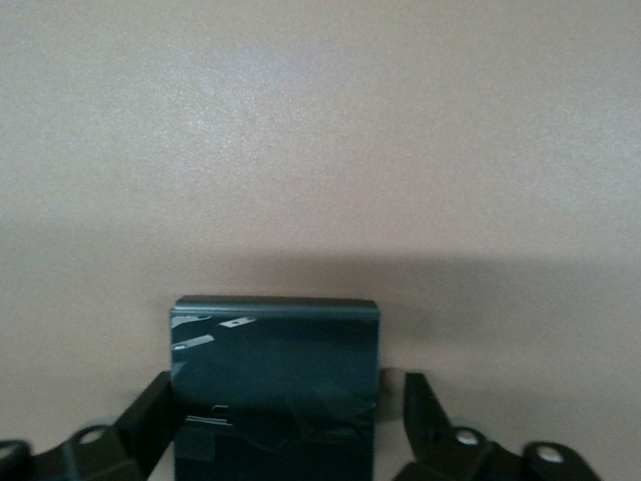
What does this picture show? A glossy dark object sits between two black gripper fingers in front of a plain beige surface.
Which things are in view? Glossy dark object, two black gripper fingers, beige surface
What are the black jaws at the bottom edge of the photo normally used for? They are used for gripping and holding objects.
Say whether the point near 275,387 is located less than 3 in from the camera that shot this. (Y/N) N
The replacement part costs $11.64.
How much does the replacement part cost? The replacement part costs $11.64.
